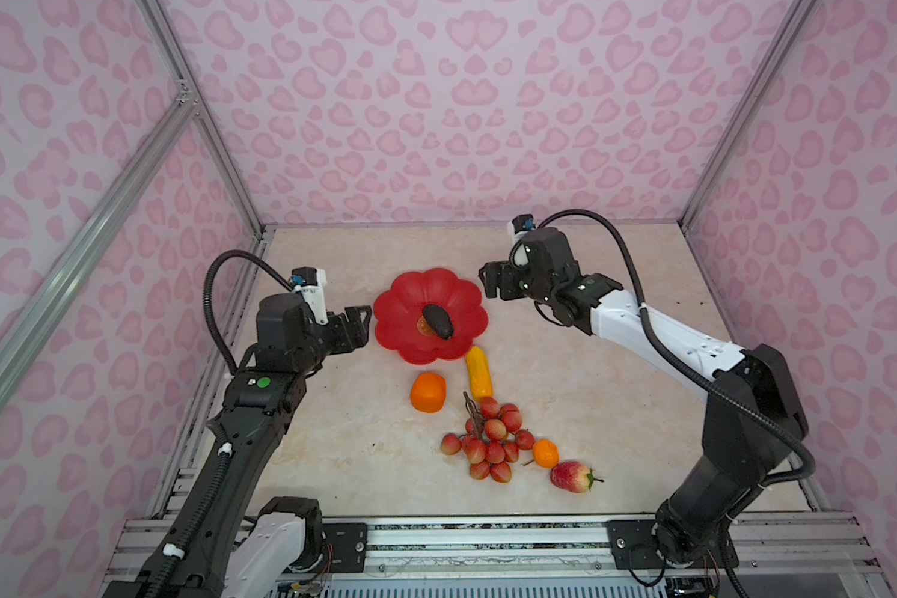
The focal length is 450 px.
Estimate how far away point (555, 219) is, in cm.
75.4
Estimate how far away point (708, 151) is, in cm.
110.2
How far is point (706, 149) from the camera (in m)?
1.096
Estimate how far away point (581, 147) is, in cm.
109.2
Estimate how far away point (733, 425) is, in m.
0.454
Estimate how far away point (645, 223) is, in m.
1.239
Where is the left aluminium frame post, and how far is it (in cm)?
(187, 85), 92.2 cm
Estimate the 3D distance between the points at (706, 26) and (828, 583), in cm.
99.8
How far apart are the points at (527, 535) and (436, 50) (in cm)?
92.4
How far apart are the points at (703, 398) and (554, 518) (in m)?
0.418
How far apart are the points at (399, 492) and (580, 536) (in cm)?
32.0
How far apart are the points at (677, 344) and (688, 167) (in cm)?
78.5
